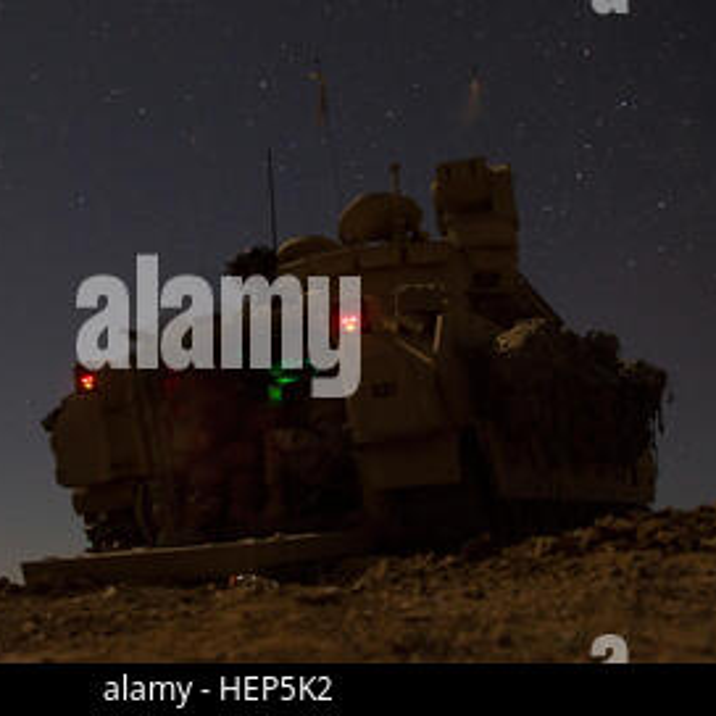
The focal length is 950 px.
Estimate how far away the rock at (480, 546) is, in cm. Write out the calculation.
Endpoints: (458, 555), (496, 535)
Actual size ≈ 39.4 cm
Size in pixels = √((496 − 458)² + (555 − 535)²) = 43 px
Distance = focal length × actual size / size in pixels = 950 × 39.4 / 43 = 870.5 cm
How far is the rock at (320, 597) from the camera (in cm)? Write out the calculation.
Endpoints: (295, 597), (345, 594)
Actual size ≈ 33.9 cm
Size in pixels = √((345 − 295)² + (597 − 594)²) = 50 px
Distance = focal length × actual size / size in pixels = 950 × 33.9 / 50 = 644.1 cm
